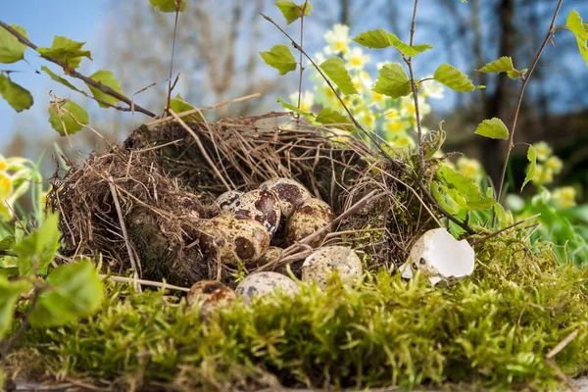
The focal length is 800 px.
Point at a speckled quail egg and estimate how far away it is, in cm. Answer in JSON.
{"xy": [232, 239], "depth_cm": 32.9}
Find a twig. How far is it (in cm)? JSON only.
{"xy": [123, 229], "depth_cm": 33.6}
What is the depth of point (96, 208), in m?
0.345
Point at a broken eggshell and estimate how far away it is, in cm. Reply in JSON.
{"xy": [440, 258], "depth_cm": 32.4}
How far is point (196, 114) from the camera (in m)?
0.395
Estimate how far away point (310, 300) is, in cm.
27.2
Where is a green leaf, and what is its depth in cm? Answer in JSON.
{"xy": [388, 41], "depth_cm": 31.9}
